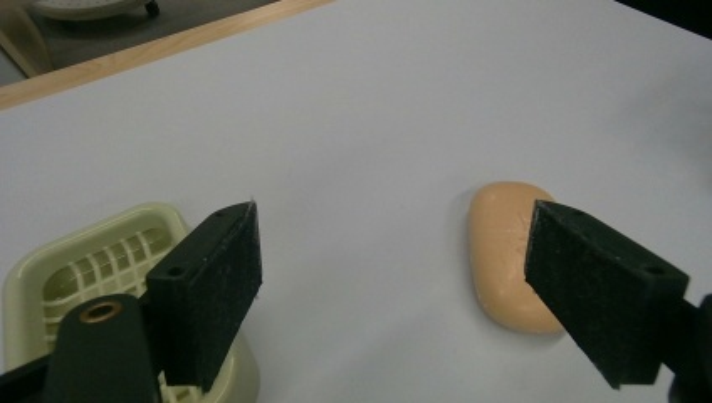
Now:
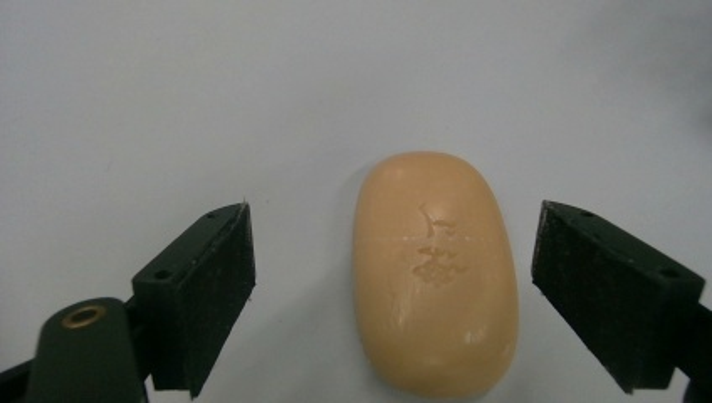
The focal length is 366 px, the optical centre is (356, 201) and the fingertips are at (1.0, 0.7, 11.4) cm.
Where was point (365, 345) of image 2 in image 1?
[479, 296]
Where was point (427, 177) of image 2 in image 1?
[519, 195]
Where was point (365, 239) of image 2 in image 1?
[480, 230]
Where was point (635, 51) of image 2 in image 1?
[660, 127]
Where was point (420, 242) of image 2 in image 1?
[519, 233]
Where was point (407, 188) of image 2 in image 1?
[506, 202]
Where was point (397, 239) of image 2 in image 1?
[503, 230]
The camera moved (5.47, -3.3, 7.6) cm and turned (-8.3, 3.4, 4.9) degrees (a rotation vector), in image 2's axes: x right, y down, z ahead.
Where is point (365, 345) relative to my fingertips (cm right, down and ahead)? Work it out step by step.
Same point in image 1: (479, 296)
Lens distortion: small
With the camera's turn undone = (479, 296) rotated by (8.3, -3.4, -4.9) degrees = (458, 231)
Parallax in y = 231 - 345 = -114 px
Pixels from centre = 231 - 201 = 30 px
Depth = (focal length * move down - pixels from centre * move ahead) / parallax = (366 * (-3.3) - 30 * 7.6) / (-114) = (-1207.8 - 228) / (-114) = -1435.8 / (-114) = 12.6 cm
Right of the camera = (x - centre x) * depth / focal length = (365 - 356) * 12.6 / 366 = 0.3 cm
Down from the camera = (y - centre y) * depth / focal length = (345 - 201) * 12.6 / 366 = 5.0 cm
Offset = (right, down, depth) - fingertips = (0.3, 5.0, 12.6) - (1.0, 0.7, 11.4) = (-0.7, 4.3, 1.2) cm
Between the fingers? no
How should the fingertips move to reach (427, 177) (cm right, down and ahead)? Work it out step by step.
Same point in image 1: (519, 195)
Lens distortion: small
With the camera's turn undone = (519, 195) rotated by (8.3, -3.4, -4.9) degrees = (493, 129)
Parallax in x = 493 - 427 = 66 px
Pixels from centre = 493 - 356 = 137 px
Depth = (focal length * move right - pixels from centre * move ahead) / parallax = (366 * 5.47 - 137 * 7.6) / 66 = (2002.02 - 1041.2) / 66 = 960.82 / 66 = 14.6 cm
Right of the camera = (x - centre x) * depth / focal length = (427 - 356) * 14.6 / 366 = 2.8 cm
Down from the camera = (y - centre y) * depth / focal length = (177 - 201) * 14.6 / 366 = -1.0 cm
Offset = (right, down, depth) - fingertips = (2.8, -1.0, 14.6) - (1.0, 0.7, 11.4) = (1.8, -1.7, 3.2) cm
Between the fingers? no
